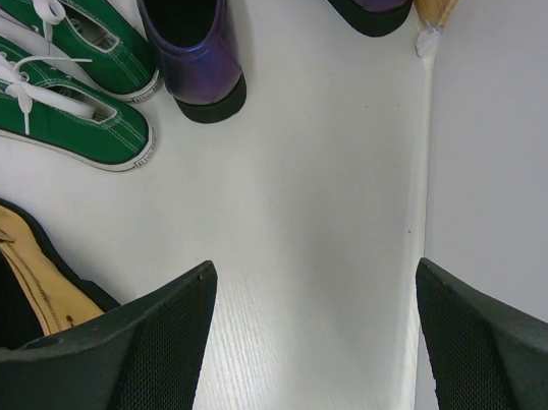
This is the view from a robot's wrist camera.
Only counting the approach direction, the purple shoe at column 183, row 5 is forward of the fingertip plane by 0.292 m.
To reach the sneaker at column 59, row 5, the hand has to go left.
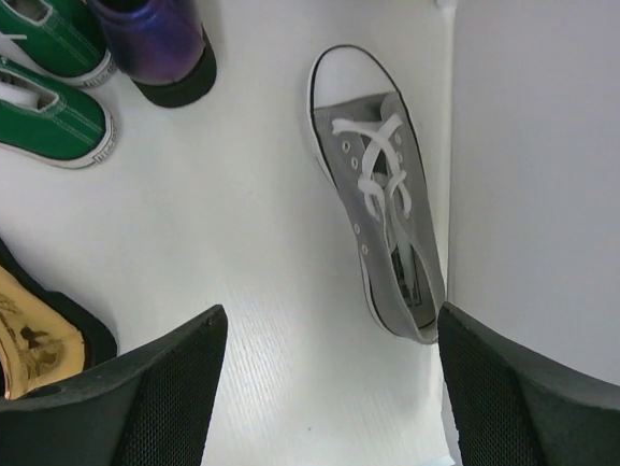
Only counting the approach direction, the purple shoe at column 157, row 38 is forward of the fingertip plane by 0.227 m.
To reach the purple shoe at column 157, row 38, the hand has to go left.
